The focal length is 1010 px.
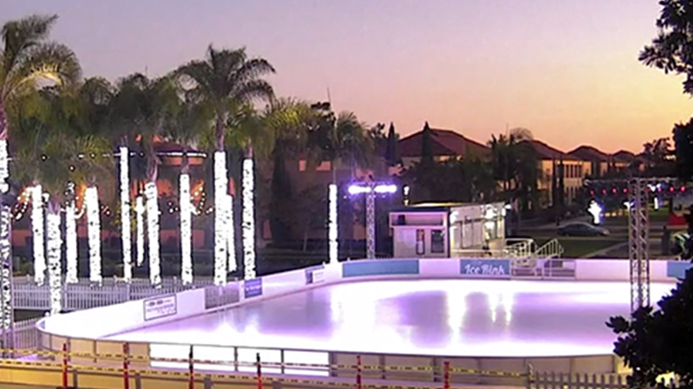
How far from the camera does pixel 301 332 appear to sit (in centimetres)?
2463

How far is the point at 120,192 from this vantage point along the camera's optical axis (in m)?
43.8

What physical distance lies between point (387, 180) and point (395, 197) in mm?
2220

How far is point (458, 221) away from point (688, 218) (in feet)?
126

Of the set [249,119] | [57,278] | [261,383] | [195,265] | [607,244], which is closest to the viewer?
[261,383]

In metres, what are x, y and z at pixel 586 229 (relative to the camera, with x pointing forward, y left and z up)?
(68.37, -16.34, -2.39)

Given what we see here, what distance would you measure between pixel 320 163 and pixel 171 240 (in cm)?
945

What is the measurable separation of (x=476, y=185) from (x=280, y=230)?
16498 millimetres

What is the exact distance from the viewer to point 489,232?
49945mm

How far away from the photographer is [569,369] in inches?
660

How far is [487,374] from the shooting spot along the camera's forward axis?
14399mm

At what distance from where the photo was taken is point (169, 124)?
126ft

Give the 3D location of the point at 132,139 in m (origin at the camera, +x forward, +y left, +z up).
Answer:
(40.16, 8.54, 2.18)

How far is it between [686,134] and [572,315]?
69.6ft

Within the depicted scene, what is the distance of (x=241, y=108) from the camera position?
38.1 meters

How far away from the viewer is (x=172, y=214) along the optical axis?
2183 inches

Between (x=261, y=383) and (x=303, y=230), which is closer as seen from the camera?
(x=261, y=383)

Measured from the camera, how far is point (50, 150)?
103ft

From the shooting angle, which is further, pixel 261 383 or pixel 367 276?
pixel 367 276

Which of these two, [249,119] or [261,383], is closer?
[261,383]

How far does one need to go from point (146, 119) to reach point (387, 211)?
18953 mm

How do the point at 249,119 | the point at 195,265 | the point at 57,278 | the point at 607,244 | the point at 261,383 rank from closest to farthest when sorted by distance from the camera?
the point at 261,383
the point at 57,278
the point at 249,119
the point at 195,265
the point at 607,244

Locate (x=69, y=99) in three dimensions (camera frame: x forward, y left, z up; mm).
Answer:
(28917, 7951, 2735)
